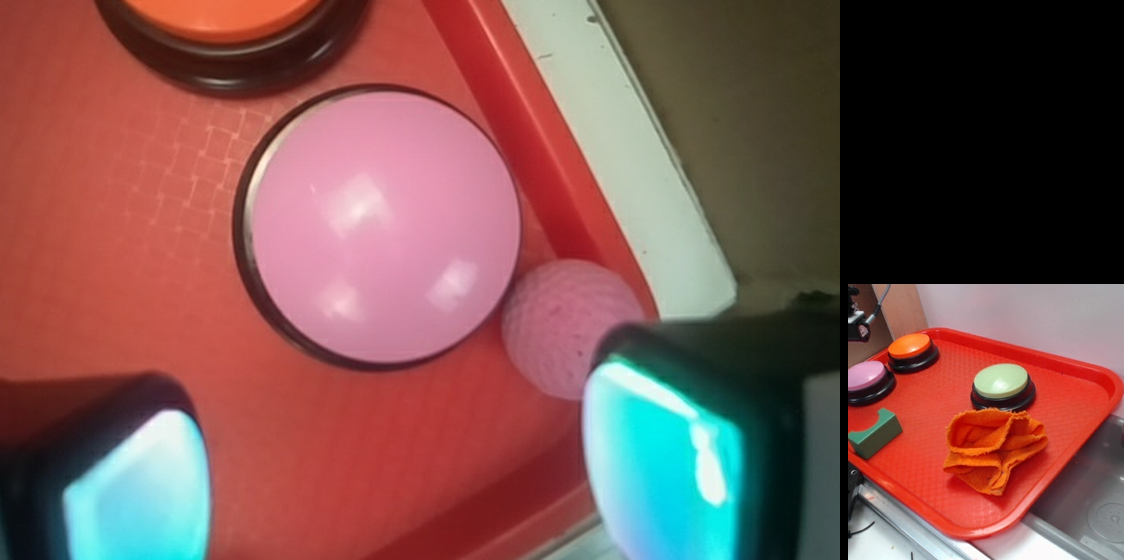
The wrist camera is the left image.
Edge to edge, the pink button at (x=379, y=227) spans 2.9 inches.
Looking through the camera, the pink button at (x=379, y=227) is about 5.1 inches away.
